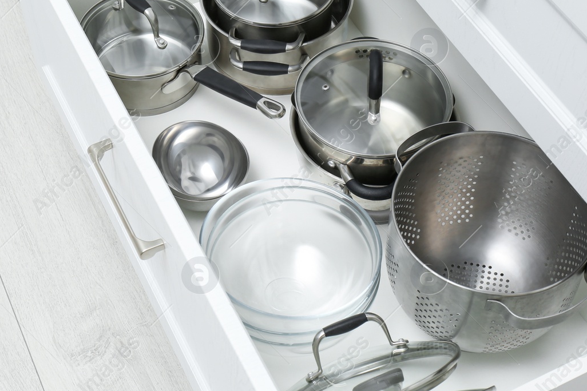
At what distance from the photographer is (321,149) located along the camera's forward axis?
109 centimetres

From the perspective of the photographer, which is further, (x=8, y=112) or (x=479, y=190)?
(x=8, y=112)

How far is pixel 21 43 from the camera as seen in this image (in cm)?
165

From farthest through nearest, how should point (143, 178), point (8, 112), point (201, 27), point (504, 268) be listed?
point (8, 112) > point (201, 27) > point (504, 268) > point (143, 178)

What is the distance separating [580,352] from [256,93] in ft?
1.83

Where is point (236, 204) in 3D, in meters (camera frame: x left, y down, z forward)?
(0.08, 0.01, 1.08)

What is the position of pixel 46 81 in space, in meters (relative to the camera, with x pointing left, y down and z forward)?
(0.41, -0.19, 1.33)

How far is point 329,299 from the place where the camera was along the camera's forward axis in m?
1.04

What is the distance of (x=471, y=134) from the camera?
1006 mm

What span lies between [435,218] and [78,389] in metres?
0.60

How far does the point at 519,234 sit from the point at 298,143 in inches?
13.1

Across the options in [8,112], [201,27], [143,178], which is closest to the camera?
[143,178]

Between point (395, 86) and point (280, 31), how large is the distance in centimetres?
19

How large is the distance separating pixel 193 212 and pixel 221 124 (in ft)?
0.53

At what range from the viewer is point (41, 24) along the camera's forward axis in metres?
1.16

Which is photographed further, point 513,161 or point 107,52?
point 107,52

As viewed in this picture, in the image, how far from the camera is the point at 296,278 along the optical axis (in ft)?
3.48

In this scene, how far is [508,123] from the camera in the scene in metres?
1.06

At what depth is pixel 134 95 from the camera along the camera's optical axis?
119 cm

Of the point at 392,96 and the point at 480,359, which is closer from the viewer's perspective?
the point at 480,359

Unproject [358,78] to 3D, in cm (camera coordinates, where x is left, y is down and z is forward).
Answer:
(-10, -18, 119)

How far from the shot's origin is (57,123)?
1529 mm

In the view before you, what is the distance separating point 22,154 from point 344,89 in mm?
656
